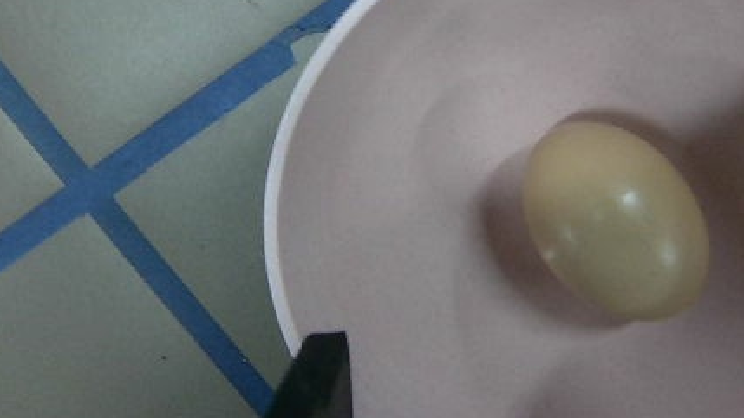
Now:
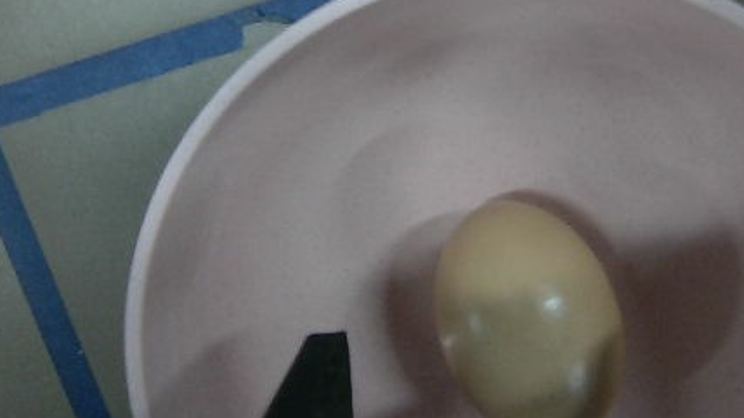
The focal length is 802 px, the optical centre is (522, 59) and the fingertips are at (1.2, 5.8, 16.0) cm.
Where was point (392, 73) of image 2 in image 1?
[429, 46]
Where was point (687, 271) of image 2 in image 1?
[741, 137]
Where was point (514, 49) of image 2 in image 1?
out of view
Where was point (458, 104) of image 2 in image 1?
[495, 55]
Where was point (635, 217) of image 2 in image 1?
[680, 105]
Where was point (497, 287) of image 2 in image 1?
[576, 199]
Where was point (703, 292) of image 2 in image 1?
out of view
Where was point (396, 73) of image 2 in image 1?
[432, 45]
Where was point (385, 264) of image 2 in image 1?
[477, 210]
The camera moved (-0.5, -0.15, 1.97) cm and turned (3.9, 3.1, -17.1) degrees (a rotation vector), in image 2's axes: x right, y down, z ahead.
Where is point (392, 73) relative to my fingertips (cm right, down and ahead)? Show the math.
Same point in image 1: (429, 46)
Lens distortion: small
With the camera's turn undone = (429, 46) rotated by (-3.9, -3.1, 17.1) degrees = (385, 66)
Parallax in x = 385 - 392 = -7 px, too small to triangulate
Depth ~ 18.6 cm
Right of the camera = (x - centre x) * depth / focal length = (392 - 522) * 18.6 / 802 = -3.0 cm
Down from the camera = (y - centre y) * depth / focal length = (73 - 59) * 18.6 / 802 = 0.3 cm
Offset = (right, down, depth) - fingertips = (-3.0, 0.3, 18.6) - (1.2, 5.8, 16.0) = (-4.2, -5.5, 2.6) cm
Between the fingers? no
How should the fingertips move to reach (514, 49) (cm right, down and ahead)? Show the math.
Same point in image 1: out of view, so can't triangulate
Depth ~ 19.0 cm
Right of the camera = (x - centre x) * depth / focal length = (514 - 522) * 19.0 / 802 = -0.2 cm
Down from the camera = (y - centre y) * depth / focal length = (49 - 59) * 19.0 / 802 = -0.2 cm
Offset = (right, down, depth) - fingertips = (-0.2, -0.2, 19.0) - (1.2, 5.8, 16.0) = (-1.4, -6.0, 3.0) cm
Between the fingers? no
